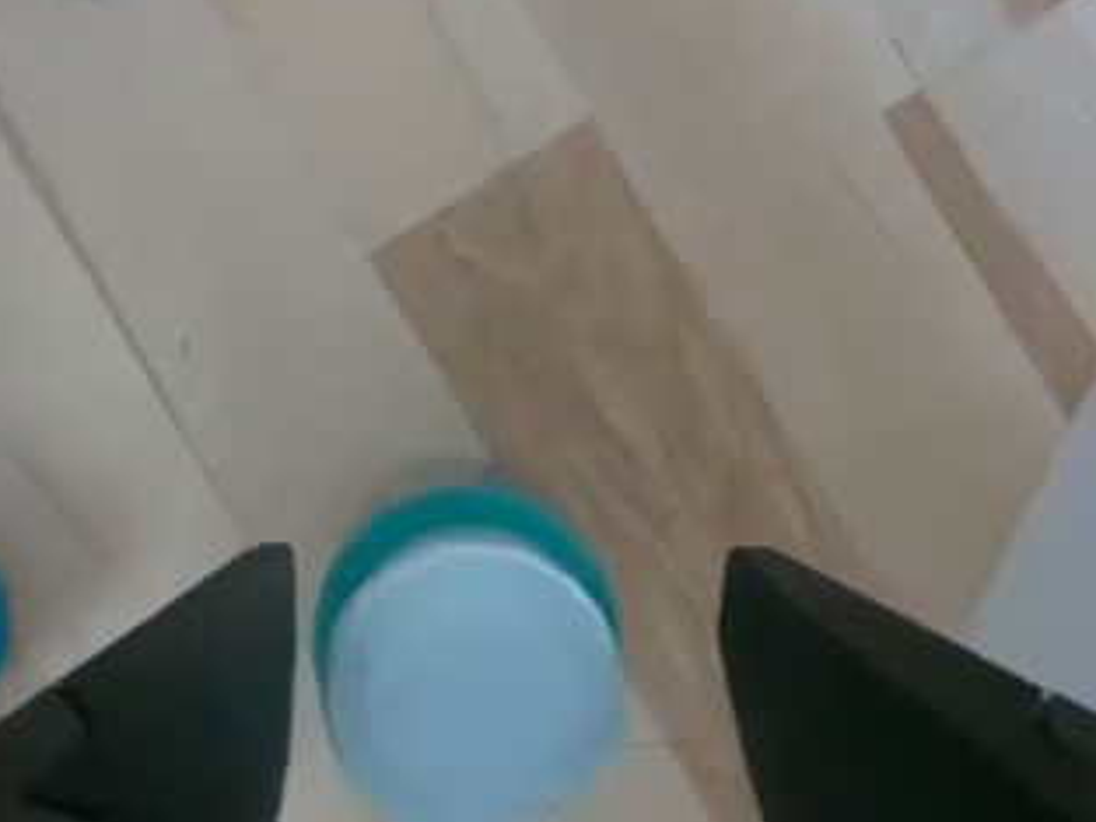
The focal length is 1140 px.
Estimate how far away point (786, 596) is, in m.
0.090
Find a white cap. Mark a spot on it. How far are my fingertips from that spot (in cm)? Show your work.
Where the fingertips would meet: pixel (540, 598), depth ≈ 11.0 cm
White cap: pixel (470, 676), depth ≈ 9.9 cm
Forward = object depth - fingertip depth = 9.9 - 11.0 = -1.1 cm
Right of the fingertips ≈ -0.7 cm
Down from the fingertips ≈ 0.5 cm
Total distance = √(forward² + right² + down²) = √((-1.1)² + (-0.7)² + 0.5²) = 1.4 cm
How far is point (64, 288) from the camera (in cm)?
19.8
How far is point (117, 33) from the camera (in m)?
0.197
